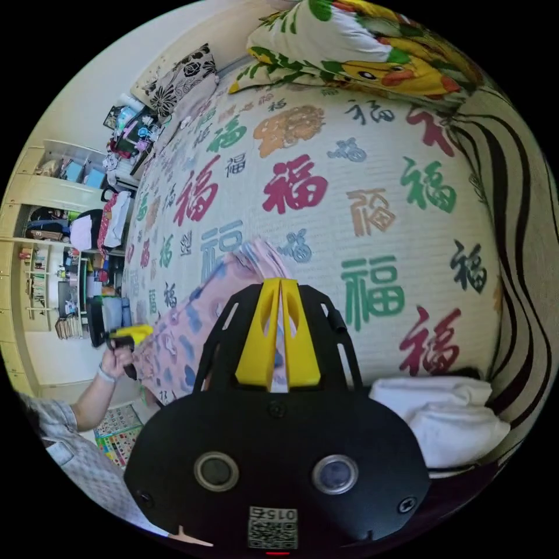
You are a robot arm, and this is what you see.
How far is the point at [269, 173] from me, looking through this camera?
25.9 cm.

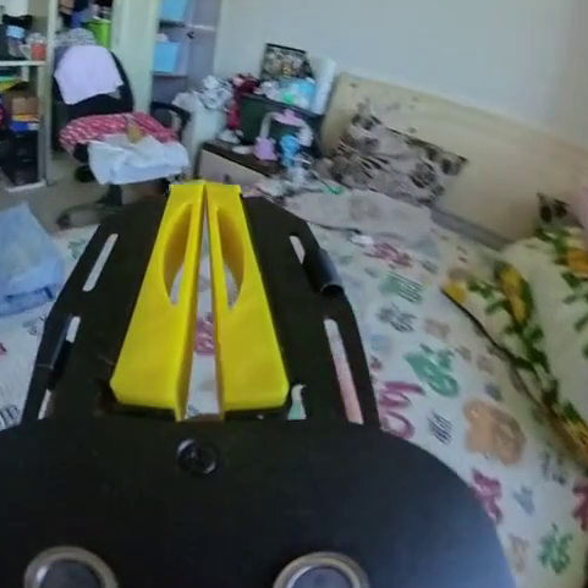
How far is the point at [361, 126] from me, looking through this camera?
159.8 cm.

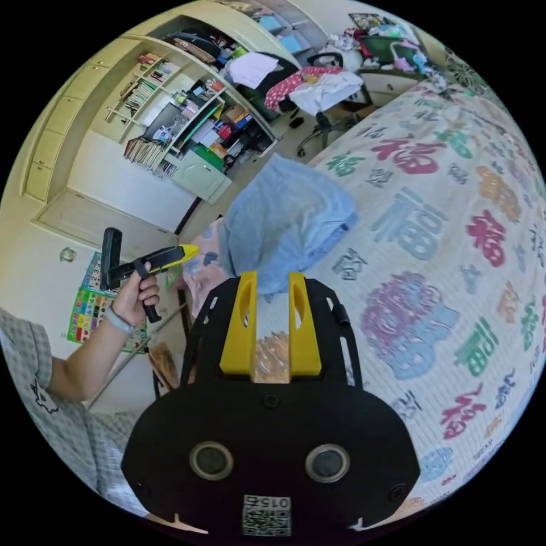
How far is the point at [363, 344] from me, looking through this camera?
24.3 cm.

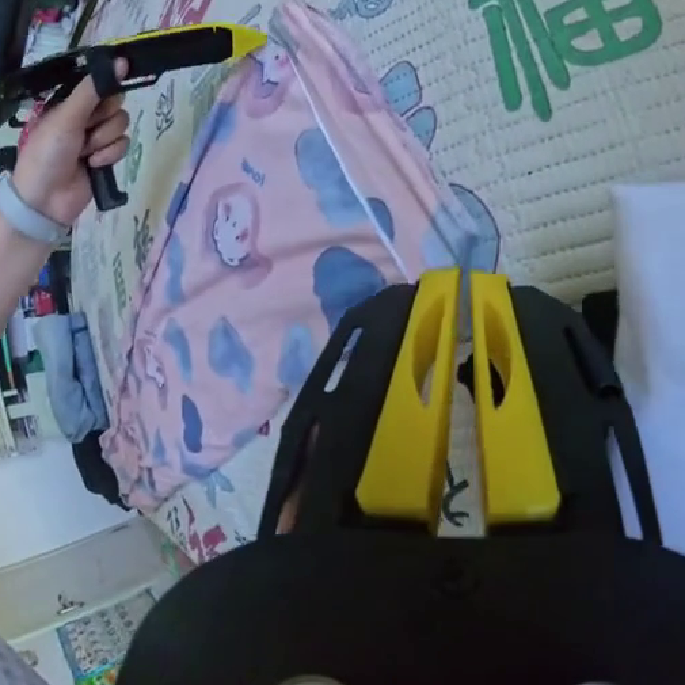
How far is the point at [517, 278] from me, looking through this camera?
14.6 cm.

